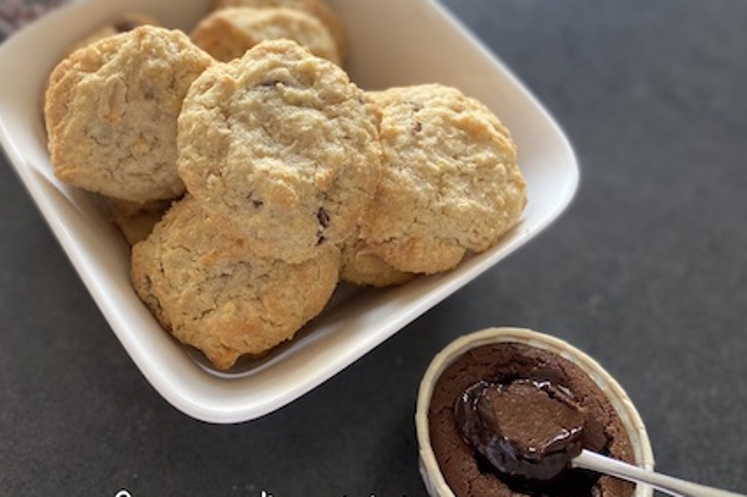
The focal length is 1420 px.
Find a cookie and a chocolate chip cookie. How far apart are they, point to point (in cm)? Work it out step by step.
Cookie: at (280, 148), depth ≈ 47.4 cm
Chocolate chip cookie: at (225, 285), depth ≈ 48.7 cm
Offset across the image ≈ 5.0 cm
Depth offset = 48.7 - 47.4 = 1.3 cm
Total distance = √(offset across the image² + depth offset²) = √(5.0² + 1.3²) = 5.2 cm
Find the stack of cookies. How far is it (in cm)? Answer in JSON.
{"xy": [273, 164], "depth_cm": 46.7}
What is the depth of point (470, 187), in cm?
49.6
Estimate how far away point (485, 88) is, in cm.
54.3
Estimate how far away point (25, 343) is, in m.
0.556
